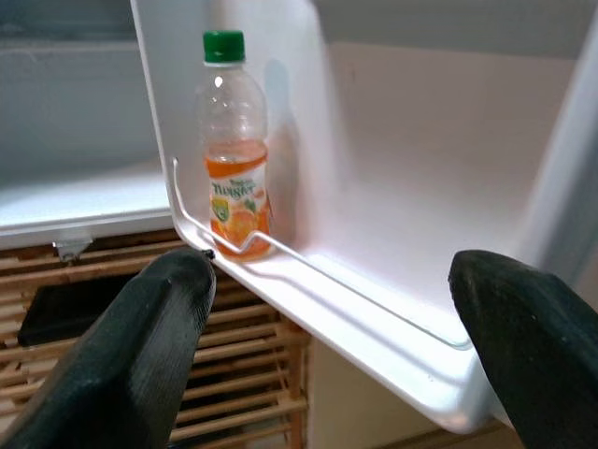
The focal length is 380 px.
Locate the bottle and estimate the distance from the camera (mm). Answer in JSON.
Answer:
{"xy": [233, 154], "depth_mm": 324}

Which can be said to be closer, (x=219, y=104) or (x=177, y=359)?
(x=177, y=359)

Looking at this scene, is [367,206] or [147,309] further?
[367,206]

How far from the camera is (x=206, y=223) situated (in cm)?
41.8

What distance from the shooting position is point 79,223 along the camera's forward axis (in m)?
0.519

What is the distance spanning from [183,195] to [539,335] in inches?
14.90

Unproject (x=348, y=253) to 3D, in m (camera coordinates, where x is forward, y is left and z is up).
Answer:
(0.327, -0.038, -0.024)

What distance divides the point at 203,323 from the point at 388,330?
0.638 ft

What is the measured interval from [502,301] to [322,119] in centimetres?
24.8

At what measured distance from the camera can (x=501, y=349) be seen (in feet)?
0.255

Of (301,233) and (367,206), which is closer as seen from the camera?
(367,206)

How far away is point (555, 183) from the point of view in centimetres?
14.9

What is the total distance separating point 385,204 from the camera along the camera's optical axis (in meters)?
0.279

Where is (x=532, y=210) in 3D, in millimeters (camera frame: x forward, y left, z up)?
(158, -96, 6)

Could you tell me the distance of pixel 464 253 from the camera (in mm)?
96

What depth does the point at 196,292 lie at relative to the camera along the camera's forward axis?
3.38 inches

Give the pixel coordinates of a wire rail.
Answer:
[329,275]

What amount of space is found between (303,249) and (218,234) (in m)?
0.083

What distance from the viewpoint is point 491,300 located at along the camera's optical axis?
0.080m
